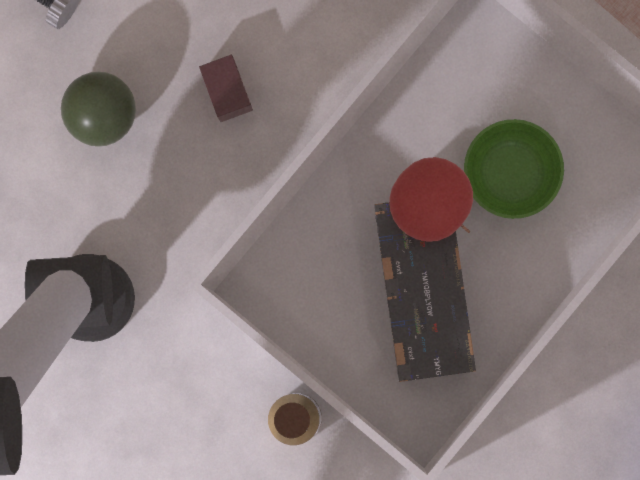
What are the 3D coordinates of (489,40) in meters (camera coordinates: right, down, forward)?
(0.153, -0.180, 1.657)

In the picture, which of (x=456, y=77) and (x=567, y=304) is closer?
(x=567, y=304)

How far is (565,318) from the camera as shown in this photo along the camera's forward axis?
151.9 centimetres

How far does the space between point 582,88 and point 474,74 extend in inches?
3.86

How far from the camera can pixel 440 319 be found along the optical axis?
1.579m

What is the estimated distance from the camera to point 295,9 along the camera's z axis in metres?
1.668

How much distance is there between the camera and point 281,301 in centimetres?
164.6

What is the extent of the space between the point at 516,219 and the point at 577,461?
22.2 centimetres

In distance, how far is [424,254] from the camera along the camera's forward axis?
5.196 ft

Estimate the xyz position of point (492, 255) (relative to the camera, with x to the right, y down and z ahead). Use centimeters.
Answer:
(15.5, 1.4, 164.2)

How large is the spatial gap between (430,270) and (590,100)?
223mm

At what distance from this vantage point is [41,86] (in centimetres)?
167.1

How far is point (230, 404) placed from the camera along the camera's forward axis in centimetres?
164.3

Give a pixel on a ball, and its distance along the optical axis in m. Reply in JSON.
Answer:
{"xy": [98, 109], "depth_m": 1.601}

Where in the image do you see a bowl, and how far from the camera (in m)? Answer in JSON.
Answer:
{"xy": [514, 168], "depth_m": 1.643}

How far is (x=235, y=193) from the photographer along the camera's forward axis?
5.438 ft

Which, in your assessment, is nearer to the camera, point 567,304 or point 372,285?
point 567,304

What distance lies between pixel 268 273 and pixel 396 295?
13.1cm

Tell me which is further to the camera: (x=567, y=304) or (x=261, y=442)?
(x=261, y=442)
